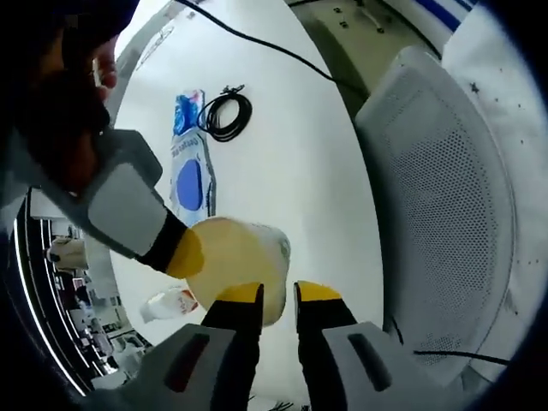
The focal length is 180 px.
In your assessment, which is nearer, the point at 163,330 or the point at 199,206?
the point at 199,206

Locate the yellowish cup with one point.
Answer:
(235, 261)

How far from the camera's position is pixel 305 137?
10.77 inches

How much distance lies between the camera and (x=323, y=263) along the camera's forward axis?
0.256 metres

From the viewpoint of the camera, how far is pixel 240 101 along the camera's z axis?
0.312m

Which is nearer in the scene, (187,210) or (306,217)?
(306,217)

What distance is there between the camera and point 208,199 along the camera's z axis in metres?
0.327

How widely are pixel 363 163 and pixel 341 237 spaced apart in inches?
4.44

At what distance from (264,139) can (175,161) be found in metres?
0.232

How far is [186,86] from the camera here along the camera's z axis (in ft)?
1.334

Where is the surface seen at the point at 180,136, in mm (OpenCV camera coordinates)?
(-230, -155, 354)

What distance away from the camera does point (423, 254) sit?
0.152 m

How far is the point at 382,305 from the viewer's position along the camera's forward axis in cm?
21.6

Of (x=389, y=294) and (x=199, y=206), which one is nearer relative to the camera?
(x=389, y=294)

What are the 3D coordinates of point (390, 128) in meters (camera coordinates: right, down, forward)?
(0.129, -0.086, 0.166)

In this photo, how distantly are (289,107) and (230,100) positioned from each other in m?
0.142

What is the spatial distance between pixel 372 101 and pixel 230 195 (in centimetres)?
27.6

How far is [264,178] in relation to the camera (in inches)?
11.70
